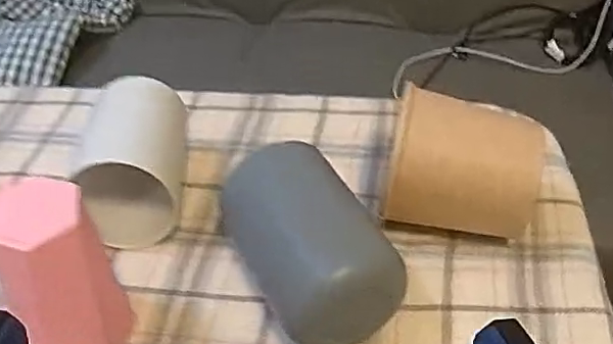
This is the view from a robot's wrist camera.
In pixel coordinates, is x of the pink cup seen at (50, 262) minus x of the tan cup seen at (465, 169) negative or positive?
Negative.
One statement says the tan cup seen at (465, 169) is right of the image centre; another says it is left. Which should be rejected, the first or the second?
The second.
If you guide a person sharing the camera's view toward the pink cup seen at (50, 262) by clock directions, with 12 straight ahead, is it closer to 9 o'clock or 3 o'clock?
9 o'clock.
